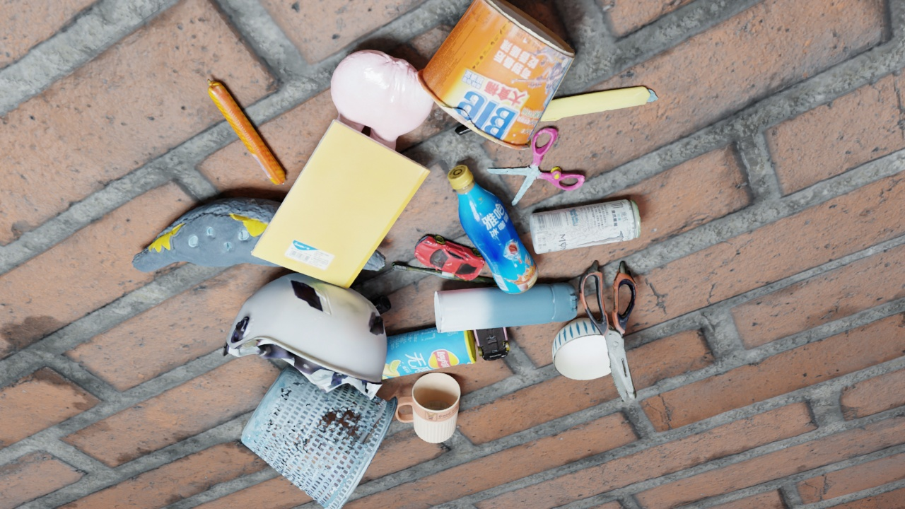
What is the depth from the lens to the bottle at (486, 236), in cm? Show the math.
Edges: (454, 167), (527, 290)
Physical span across the line of sight ≈ 19.9 cm
Apparent span = √((527 - 454)² + (290 - 167)²) = 143 px
Focal length ≈ 650 px
Distance = focal length × physical span / apparent span = 650 × 19.9 / 143 = 90.5 cm
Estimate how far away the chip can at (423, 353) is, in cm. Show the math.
Edges: (385, 359), (475, 342)
Physical span across the line of sight ≈ 15.0 cm
Apparent span = √((475 - 385)² + (359 - 342)²) = 92 px
Distance = focal length × physical span / apparent span = 650 × 15.0 / 92 = 106.0 cm
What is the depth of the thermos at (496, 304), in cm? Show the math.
Edges: (434, 312), (577, 301)
Physical span across the line of sight ≈ 21.8 cm
Apparent span = √((577 - 434)² + (312 - 301)²) = 143 px
Distance = focal length × physical span / apparent span = 650 × 21.8 / 143 = 99.1 cm
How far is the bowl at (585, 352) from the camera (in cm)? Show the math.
Edges: (581, 317), (581, 380)
Physical span across the line of sight ≈ 10.4 cm
Apparent span = 380 - 317 = 63 px
Distance = focal length × physical span / apparent span = 650 × 10.4 / 63 = 107.3 cm
